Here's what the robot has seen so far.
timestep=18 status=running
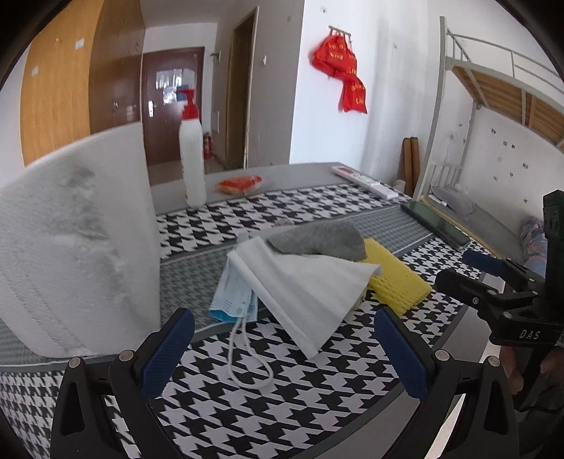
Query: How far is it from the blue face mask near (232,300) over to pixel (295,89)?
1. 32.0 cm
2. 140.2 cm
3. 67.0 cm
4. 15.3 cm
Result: 2. 140.2 cm
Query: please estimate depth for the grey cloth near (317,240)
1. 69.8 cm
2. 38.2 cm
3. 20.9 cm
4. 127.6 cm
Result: 3. 20.9 cm
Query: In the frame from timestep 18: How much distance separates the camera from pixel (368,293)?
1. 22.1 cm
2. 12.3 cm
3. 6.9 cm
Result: 1. 22.1 cm
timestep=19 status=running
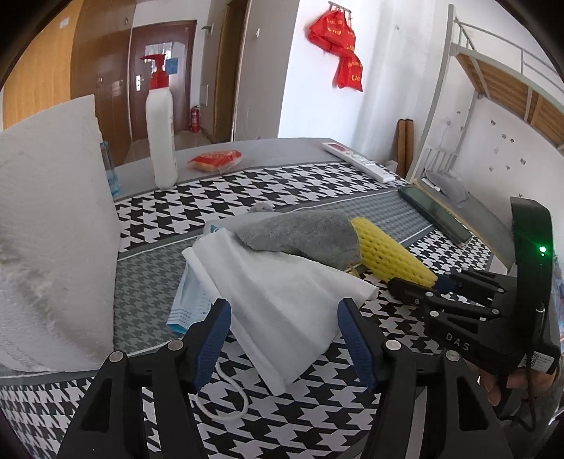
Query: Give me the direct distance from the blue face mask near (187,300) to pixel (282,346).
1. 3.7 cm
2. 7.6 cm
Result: 2. 7.6 cm
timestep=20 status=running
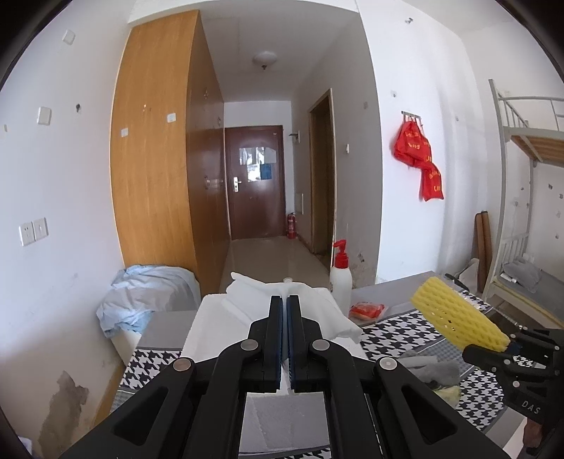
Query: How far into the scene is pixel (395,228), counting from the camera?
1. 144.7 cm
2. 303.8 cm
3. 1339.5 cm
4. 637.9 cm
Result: 1. 144.7 cm
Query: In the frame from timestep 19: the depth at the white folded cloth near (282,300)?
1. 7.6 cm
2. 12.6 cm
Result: 2. 12.6 cm
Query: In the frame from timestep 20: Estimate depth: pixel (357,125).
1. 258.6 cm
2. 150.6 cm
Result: 2. 150.6 cm
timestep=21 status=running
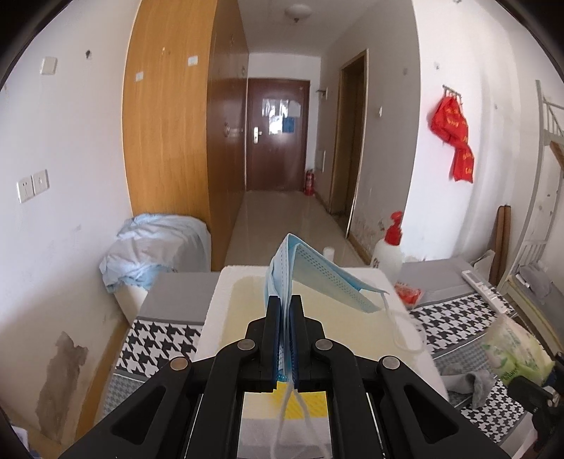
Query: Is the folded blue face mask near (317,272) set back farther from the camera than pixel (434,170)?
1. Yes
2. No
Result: 2. No
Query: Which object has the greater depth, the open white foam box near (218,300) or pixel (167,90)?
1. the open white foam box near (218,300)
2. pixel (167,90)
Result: 2. pixel (167,90)
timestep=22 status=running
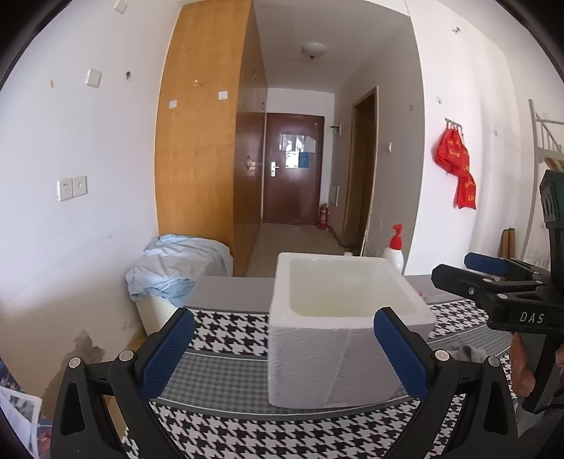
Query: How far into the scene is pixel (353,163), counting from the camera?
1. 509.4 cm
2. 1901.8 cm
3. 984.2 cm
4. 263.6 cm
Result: 4. 263.6 cm
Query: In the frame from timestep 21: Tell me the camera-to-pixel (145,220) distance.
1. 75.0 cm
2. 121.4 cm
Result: 2. 121.4 cm
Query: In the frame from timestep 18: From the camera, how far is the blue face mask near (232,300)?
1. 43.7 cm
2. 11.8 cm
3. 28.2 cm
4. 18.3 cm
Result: 4. 18.3 cm
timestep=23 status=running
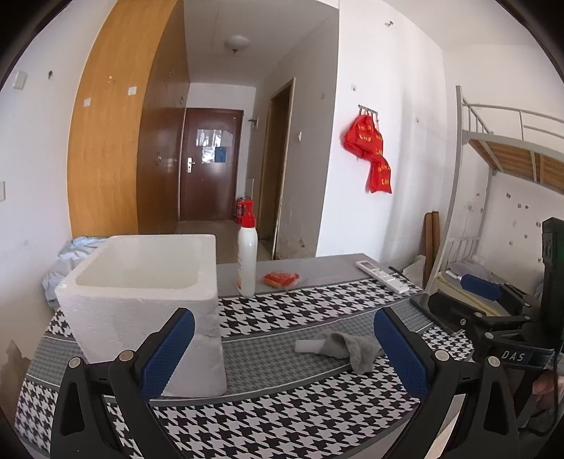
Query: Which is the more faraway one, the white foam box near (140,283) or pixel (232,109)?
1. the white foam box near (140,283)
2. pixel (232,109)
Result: 2. pixel (232,109)
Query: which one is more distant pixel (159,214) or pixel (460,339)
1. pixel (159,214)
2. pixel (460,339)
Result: 1. pixel (159,214)
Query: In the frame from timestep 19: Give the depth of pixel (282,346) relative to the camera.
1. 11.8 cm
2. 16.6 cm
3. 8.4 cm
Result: 1. 11.8 cm
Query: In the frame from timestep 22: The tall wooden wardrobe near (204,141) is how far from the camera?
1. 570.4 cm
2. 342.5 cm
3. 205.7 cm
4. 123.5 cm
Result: 4. 123.5 cm
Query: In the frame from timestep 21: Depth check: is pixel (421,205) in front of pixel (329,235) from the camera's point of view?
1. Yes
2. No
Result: 1. Yes
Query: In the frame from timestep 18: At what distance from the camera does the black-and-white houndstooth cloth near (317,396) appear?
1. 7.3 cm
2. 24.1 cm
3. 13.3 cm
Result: 3. 13.3 cm
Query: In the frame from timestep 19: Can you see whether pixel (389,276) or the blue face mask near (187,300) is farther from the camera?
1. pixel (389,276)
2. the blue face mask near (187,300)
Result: 1. pixel (389,276)
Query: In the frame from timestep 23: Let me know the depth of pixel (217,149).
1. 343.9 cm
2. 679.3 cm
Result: 1. 343.9 cm
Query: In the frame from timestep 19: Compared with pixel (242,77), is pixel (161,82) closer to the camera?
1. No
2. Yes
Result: 2. Yes
